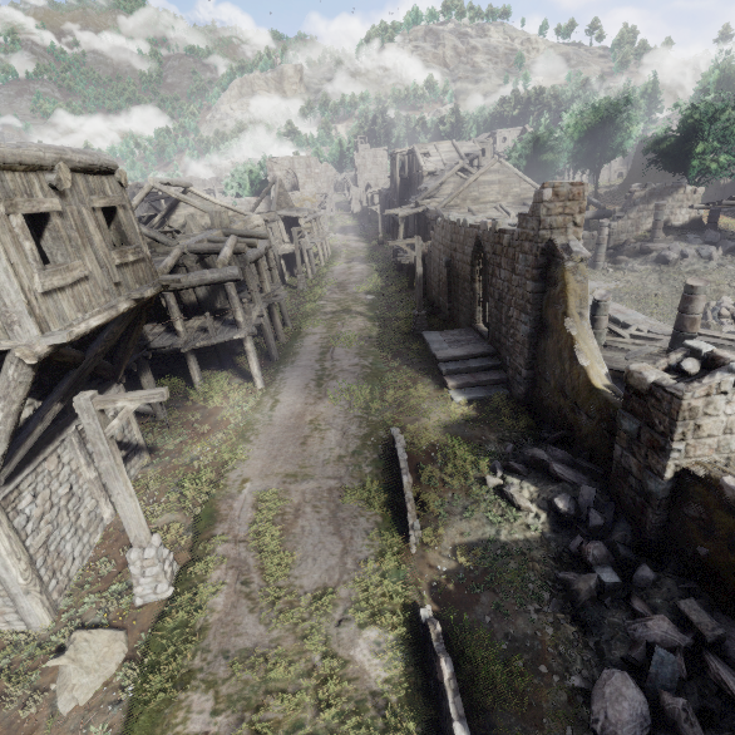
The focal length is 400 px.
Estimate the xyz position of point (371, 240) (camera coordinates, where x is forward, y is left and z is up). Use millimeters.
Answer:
(55409, -566, 17807)

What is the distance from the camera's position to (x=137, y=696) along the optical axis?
7.17 m

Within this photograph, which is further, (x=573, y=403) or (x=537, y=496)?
(x=573, y=403)

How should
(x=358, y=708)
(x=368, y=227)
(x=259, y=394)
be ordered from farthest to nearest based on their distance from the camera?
(x=368, y=227)
(x=259, y=394)
(x=358, y=708)

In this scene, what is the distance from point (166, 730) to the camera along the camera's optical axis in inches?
263

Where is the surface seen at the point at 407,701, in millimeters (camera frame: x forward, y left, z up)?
(6790, -641, -5480)

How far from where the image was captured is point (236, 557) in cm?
922

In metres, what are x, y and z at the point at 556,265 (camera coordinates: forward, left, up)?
(11.08, -5.19, 2.83)

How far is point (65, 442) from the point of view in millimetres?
9547

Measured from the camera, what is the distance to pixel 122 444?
1168 centimetres

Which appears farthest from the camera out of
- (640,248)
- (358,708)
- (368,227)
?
(368,227)

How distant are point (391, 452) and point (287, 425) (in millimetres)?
3772

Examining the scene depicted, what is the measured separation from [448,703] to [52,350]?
8279 millimetres

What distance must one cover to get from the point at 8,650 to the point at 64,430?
14.3ft

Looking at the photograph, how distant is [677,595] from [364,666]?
5.79 metres

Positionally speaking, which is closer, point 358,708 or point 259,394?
point 358,708

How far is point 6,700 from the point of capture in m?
7.33

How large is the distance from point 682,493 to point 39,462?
1306 cm

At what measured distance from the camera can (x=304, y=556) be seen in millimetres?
9147

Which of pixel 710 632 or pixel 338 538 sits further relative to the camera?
pixel 338 538

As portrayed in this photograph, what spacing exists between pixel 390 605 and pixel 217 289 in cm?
1571

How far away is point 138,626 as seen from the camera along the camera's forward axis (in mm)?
8320

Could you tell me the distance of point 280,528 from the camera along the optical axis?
9866 millimetres
